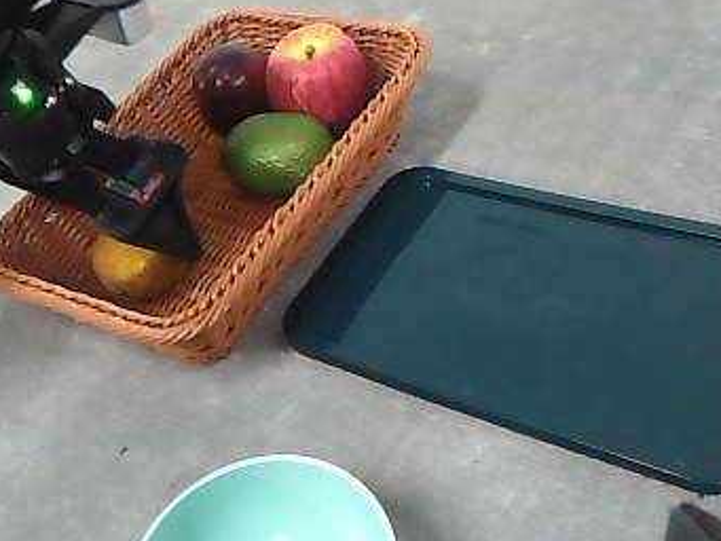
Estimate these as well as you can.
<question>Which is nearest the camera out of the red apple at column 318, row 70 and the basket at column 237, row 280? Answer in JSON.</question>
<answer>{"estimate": "basket"}</answer>
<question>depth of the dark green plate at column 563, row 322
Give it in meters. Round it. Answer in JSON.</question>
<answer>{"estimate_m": 0.52}</answer>
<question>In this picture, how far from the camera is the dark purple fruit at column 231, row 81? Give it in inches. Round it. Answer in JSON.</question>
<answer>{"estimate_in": 25}</answer>
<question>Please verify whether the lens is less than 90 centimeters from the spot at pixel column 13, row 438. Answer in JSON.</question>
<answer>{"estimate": true}</answer>
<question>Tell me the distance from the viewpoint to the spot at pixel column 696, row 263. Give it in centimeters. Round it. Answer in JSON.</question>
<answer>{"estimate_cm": 53}</answer>
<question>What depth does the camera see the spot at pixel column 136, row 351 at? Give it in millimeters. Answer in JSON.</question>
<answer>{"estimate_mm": 580}</answer>
